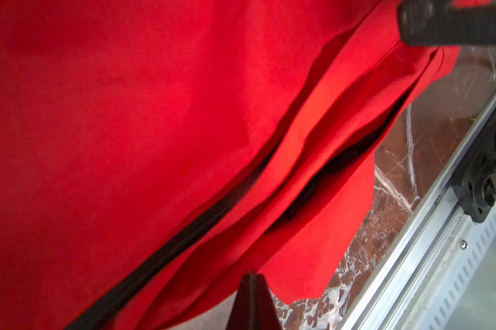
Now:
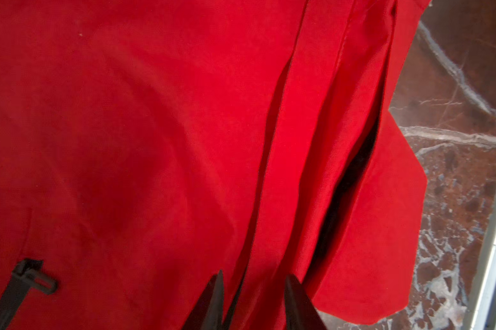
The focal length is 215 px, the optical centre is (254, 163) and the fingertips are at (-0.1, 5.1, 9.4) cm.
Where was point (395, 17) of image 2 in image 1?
[430, 61]
